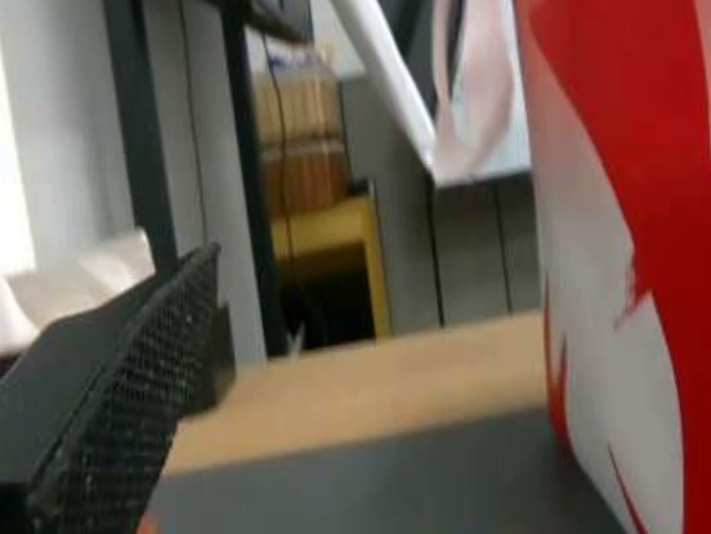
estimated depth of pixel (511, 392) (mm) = 574
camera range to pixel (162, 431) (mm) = 101
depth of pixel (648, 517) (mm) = 265
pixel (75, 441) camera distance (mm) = 79
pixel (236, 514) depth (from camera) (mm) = 473
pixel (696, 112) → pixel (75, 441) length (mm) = 185
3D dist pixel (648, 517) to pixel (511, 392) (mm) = 309
